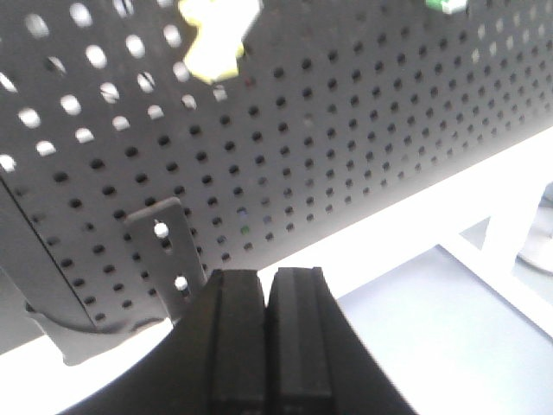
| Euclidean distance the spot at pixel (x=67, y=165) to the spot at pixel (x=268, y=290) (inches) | 6.2 |
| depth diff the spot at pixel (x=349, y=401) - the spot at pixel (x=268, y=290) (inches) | -8.9 |
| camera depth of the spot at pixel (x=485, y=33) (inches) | 10.8 |
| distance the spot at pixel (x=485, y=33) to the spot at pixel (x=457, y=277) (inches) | 46.5 |
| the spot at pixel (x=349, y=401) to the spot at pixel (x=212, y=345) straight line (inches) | 1.0 |
